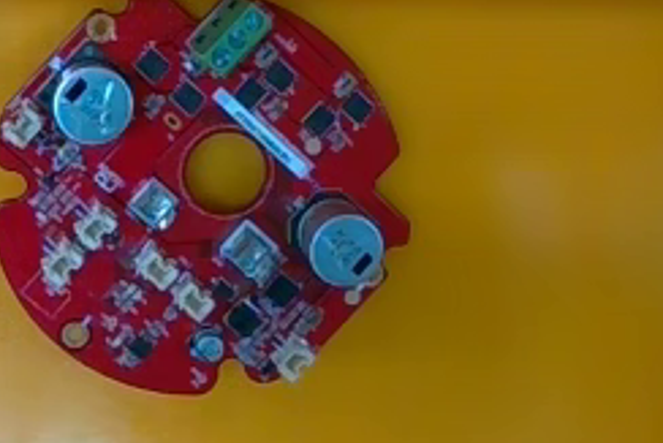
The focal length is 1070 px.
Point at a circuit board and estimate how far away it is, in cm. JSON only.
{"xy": [199, 188], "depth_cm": 24.4}
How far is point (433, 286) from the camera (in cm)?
25.9
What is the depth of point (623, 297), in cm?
26.2
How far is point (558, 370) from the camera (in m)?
0.268
